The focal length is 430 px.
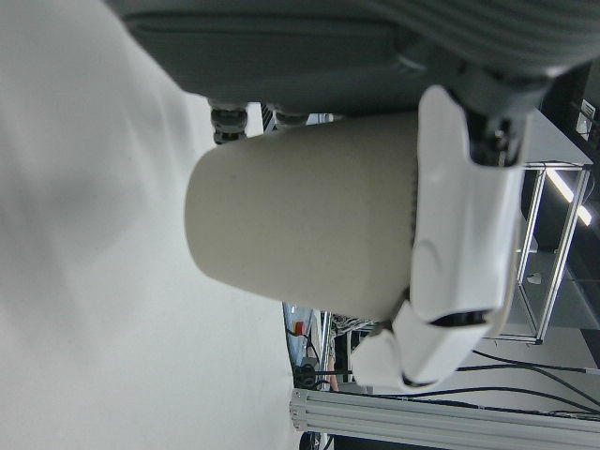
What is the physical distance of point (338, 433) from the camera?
2.200ft

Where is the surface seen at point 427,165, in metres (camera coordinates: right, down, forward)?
(0.023, -0.011, 0.080)

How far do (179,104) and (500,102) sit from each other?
26.1 centimetres

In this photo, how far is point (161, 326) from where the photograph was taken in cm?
28.3

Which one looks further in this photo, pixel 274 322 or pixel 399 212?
pixel 274 322

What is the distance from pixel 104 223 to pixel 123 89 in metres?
0.07

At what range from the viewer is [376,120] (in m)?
0.11

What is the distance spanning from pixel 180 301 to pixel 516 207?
26.7 cm

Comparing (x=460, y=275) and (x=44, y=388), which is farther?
(x=44, y=388)

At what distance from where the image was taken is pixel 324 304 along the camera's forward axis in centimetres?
11.9

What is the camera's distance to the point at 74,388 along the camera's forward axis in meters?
0.21

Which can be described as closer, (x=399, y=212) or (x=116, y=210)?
(x=399, y=212)

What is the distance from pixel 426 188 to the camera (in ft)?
0.27

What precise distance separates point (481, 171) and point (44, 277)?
0.18 m

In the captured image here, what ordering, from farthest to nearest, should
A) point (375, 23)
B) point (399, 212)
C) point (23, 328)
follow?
point (23, 328)
point (399, 212)
point (375, 23)

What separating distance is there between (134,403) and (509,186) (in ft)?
0.83

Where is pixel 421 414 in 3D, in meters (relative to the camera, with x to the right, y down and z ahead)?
(0.176, 0.282, 0.636)

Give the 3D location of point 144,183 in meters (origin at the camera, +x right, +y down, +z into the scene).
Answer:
(-0.093, -0.024, 0.257)

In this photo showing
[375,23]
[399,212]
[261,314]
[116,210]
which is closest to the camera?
[375,23]

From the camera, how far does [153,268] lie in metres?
0.27

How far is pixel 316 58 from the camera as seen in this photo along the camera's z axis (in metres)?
0.07

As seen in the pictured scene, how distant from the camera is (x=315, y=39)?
7.2 centimetres

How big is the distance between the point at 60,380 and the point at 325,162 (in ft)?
0.55
